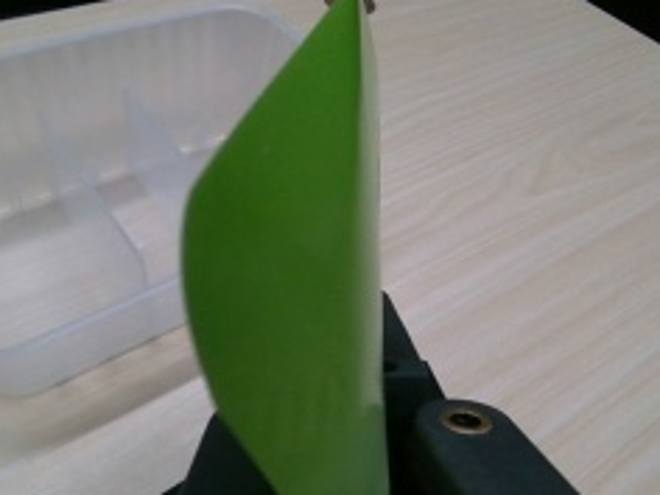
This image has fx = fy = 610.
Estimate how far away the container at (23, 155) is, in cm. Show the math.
Actual span ≈ 16.5 cm
Opposite edges: (53, 44), (127, 348)
Apparent span = √((127 - 53)² + (348 - 44)²) = 313 px
Depth = focal length · actual span / apparent span = 610 · 16.5 / 313 = 32.2 cm
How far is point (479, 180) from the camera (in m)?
0.432
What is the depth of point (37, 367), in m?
0.269
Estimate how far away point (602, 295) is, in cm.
37.8
